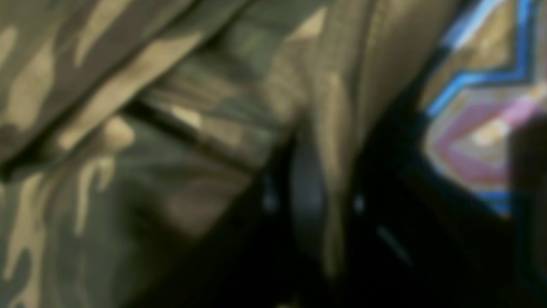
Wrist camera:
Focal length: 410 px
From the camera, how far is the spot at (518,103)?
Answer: 0.082 m
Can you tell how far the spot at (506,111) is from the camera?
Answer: 0.083 m
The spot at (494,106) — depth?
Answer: 0.084 m
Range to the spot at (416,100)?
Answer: 0.089 m
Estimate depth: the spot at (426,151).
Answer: 0.089 m
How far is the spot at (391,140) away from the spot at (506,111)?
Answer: 0.025 m
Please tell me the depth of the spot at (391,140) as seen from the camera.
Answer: 0.091 m
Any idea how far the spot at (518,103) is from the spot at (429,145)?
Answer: 0.021 m
